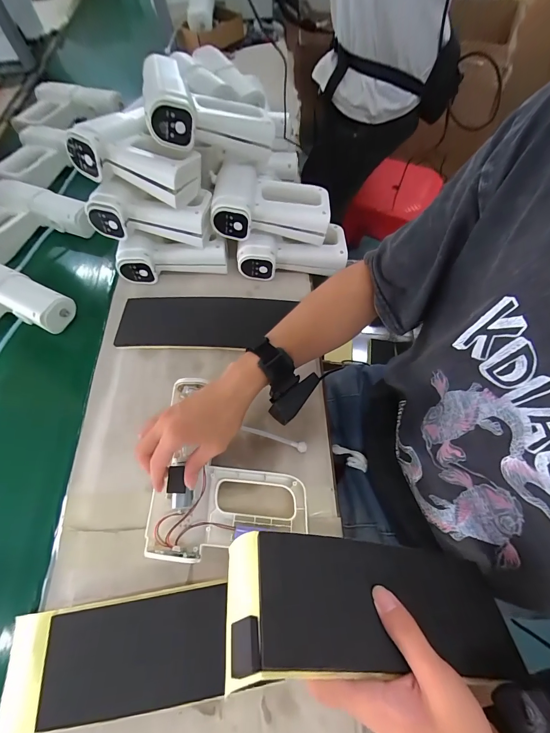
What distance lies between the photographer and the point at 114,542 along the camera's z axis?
1.284ft

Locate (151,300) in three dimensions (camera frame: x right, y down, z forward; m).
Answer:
(-0.207, -0.111, 0.551)

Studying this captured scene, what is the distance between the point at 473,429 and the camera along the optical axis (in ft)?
1.08

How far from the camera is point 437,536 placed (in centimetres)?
41.2

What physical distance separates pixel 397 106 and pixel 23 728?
3.687 feet

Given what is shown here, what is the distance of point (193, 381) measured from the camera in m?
0.44

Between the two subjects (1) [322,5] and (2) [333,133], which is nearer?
(2) [333,133]

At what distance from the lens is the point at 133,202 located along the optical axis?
0.49 meters

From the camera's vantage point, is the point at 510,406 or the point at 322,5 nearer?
the point at 510,406

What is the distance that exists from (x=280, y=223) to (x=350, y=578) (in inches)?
18.38

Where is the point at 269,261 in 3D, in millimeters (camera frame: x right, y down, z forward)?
(-8, -171, 534)

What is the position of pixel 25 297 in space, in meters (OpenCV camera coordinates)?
(-0.400, -0.110, 0.524)

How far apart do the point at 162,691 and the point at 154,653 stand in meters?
0.03

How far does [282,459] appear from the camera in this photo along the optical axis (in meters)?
0.44

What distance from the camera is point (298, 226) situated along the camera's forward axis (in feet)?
1.68

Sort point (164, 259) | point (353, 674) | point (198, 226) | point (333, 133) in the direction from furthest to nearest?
point (333, 133) → point (164, 259) → point (198, 226) → point (353, 674)

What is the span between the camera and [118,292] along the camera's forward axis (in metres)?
0.56

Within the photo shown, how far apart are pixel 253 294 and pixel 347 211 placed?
704 mm

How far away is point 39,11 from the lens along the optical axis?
1074 mm

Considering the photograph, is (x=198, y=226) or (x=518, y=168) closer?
(x=518, y=168)

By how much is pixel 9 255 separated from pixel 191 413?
0.57 m

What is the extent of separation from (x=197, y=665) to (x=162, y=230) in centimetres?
55.2

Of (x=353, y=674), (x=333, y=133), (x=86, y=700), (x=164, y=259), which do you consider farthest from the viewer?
(x=333, y=133)
